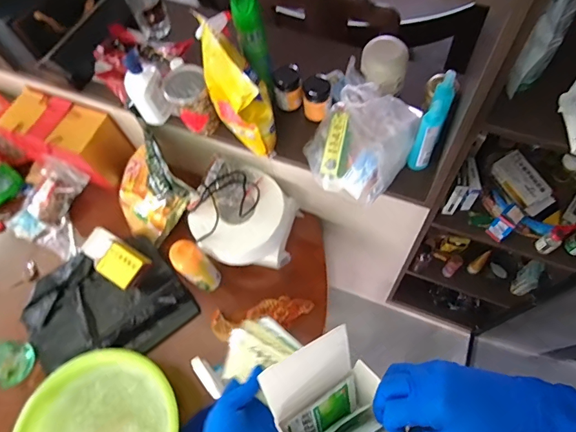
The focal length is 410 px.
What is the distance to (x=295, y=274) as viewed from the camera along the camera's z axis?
3.602 feet

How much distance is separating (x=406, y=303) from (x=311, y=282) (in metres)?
0.70

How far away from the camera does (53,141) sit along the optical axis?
1.10 meters

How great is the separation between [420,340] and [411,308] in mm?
156

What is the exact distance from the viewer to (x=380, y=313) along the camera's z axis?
169.6 cm

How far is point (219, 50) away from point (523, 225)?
74.3 cm

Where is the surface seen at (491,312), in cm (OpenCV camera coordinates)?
(70.4, 33.4, 138.6)

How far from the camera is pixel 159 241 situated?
112.2 centimetres

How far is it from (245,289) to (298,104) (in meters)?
0.50

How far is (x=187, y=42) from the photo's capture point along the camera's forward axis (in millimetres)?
1052

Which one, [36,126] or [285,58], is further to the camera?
[285,58]

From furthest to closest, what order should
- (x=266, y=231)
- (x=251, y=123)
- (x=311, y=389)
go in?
(x=266, y=231)
(x=251, y=123)
(x=311, y=389)

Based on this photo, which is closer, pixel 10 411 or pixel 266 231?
pixel 266 231

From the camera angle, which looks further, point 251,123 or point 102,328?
point 102,328

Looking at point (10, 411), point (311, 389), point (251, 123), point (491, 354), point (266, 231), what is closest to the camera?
point (311, 389)

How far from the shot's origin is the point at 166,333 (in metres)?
1.05

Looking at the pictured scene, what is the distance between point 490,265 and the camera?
120.5cm

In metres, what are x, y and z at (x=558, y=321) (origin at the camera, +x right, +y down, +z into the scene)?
(0.756, 0.294, 1.105)

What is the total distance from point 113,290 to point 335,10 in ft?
3.20

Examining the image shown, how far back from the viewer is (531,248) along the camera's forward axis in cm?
90.7

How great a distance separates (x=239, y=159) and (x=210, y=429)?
69.8cm

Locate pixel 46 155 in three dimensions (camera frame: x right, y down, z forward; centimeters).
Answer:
(-63.3, -16.2, 115.2)

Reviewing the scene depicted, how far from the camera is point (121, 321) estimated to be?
1077 millimetres
